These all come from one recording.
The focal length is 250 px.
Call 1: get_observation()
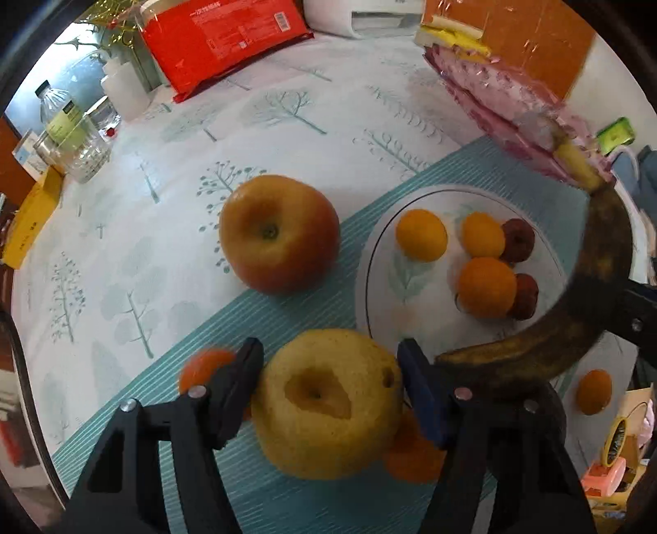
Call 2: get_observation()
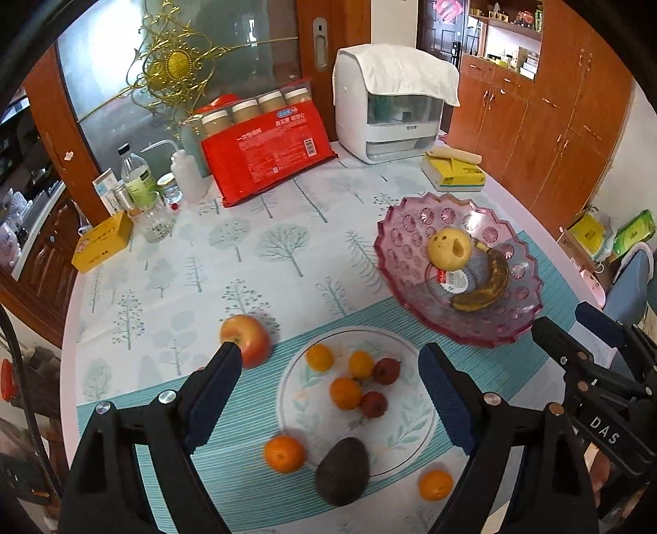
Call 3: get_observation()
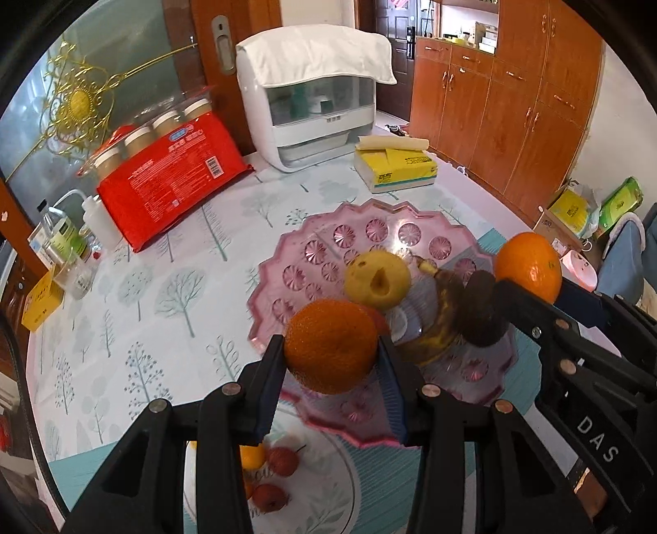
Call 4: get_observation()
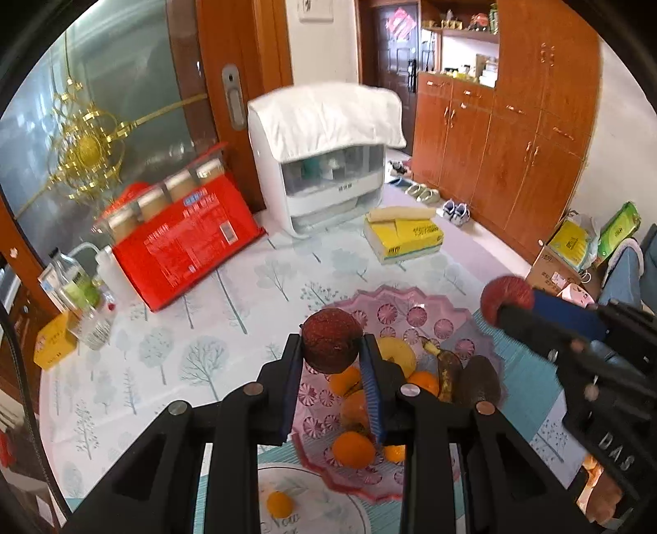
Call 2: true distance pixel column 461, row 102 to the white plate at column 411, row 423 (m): 2.35
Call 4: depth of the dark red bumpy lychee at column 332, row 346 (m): 0.11
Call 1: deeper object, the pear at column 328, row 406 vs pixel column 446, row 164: pixel column 446, row 164
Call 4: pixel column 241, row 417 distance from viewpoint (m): 0.06
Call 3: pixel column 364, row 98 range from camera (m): 0.41
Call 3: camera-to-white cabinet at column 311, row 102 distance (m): 0.38
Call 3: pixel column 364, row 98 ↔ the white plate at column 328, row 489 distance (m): 0.62
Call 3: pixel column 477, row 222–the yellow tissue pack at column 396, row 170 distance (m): 0.17
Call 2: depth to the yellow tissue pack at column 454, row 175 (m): 0.47
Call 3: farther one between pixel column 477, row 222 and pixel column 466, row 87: pixel column 466, row 87
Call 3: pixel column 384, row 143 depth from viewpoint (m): 0.39
